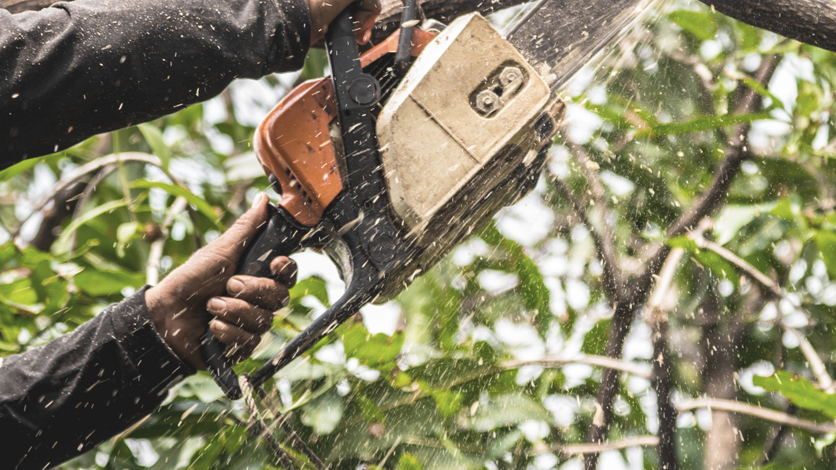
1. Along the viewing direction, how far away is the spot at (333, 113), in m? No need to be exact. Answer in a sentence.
The distance from the camera to the spot at (333, 113) is 0.95m.
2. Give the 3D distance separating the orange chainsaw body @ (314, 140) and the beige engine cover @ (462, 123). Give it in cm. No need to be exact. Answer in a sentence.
Taking depth into account, the orange chainsaw body @ (314, 140) and the beige engine cover @ (462, 123) are 14cm apart.
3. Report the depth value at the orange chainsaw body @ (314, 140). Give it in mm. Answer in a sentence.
The orange chainsaw body @ (314, 140) appears at a camera distance of 937mm.
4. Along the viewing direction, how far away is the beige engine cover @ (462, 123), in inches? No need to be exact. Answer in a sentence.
Seen from the camera, the beige engine cover @ (462, 123) lies at a depth of 37in.
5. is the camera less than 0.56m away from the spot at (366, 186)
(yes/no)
No
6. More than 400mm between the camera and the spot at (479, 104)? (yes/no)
Yes
